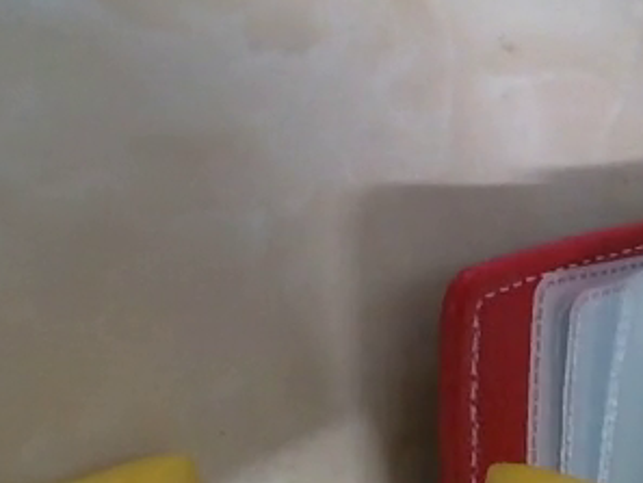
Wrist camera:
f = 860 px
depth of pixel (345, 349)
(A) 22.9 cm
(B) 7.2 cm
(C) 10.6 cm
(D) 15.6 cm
(C) 10.6 cm
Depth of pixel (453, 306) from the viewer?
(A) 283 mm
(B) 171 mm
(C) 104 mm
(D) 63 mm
(C) 104 mm
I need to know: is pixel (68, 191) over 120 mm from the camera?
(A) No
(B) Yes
(A) No
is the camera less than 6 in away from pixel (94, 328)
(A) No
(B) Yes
(B) Yes
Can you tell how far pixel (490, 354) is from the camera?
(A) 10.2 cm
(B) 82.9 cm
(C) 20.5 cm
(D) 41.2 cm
(A) 10.2 cm
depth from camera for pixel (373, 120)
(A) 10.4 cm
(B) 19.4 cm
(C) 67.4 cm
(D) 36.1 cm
(A) 10.4 cm
